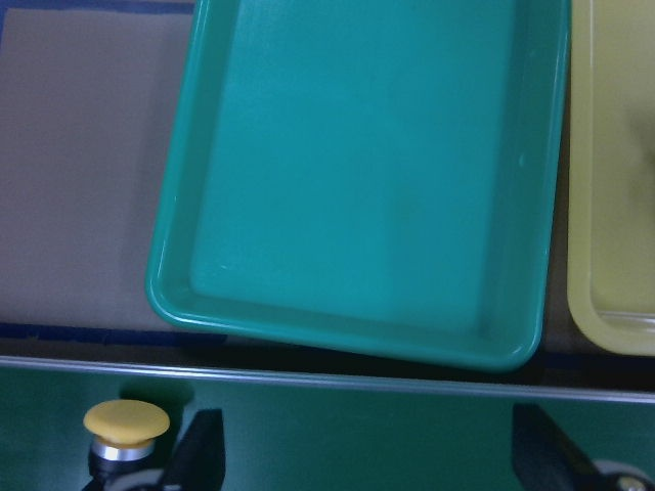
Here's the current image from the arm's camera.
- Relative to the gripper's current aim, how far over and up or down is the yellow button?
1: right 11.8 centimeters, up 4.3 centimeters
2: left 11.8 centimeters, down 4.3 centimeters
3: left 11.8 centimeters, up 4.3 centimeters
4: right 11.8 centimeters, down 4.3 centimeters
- 2
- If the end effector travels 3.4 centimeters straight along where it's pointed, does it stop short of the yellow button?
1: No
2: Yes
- 2
